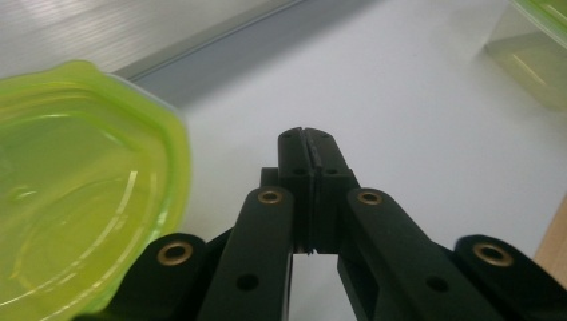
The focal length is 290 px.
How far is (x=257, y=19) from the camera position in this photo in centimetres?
23.9

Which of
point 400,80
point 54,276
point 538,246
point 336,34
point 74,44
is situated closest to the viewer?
point 54,276

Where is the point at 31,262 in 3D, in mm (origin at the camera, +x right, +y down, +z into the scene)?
(-113, 46, 129)

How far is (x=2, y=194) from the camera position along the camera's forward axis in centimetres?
14.5

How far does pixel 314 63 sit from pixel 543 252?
0.619ft

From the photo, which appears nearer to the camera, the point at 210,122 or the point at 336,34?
the point at 210,122

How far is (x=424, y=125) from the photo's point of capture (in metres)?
0.206

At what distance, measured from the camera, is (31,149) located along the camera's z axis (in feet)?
0.533

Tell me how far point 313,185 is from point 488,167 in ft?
0.543

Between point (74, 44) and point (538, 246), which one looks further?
point (74, 44)

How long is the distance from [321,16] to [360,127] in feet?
0.404

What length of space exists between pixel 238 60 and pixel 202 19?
41 mm

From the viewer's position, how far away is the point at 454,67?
24.1 centimetres

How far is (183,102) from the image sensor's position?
7.63 inches

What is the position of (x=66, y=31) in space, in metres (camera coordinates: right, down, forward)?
(-0.149, -0.088, 0.197)

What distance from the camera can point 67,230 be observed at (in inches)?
5.61

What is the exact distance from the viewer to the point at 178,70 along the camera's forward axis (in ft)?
0.682

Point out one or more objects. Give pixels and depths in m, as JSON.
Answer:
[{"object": "container", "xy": [80, 186], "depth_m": 0.158}, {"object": "rectangular tray", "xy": [542, 46], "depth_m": 0.219}]
